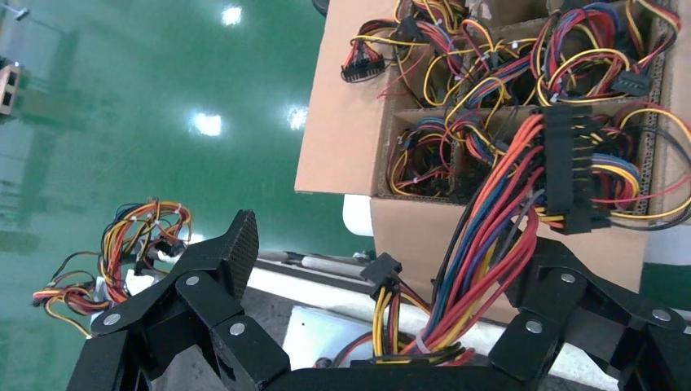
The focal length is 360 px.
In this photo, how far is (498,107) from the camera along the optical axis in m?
0.360

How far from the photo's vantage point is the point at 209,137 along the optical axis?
6.950ft

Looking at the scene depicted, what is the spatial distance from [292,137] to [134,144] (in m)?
1.518

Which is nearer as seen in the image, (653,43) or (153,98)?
(653,43)

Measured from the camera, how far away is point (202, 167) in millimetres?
2112

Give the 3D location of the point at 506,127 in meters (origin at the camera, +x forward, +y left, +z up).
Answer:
(0.360, -0.163, 0.074)

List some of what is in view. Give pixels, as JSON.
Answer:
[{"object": "power supply", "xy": [322, 334]}]

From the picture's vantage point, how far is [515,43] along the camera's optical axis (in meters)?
0.350

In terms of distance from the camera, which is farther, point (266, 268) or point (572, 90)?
point (266, 268)

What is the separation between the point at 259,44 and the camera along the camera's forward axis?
80.53 inches

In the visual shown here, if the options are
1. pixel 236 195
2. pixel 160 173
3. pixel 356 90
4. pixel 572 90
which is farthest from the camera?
pixel 160 173

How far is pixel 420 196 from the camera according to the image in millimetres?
389

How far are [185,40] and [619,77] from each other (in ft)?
8.893

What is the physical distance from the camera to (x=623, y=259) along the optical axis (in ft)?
0.974

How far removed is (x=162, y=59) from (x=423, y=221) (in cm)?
278.7

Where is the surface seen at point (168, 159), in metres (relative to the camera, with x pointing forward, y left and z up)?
(2.322, 1.171, 0.266)

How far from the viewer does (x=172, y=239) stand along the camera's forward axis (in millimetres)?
540

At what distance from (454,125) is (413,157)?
87mm
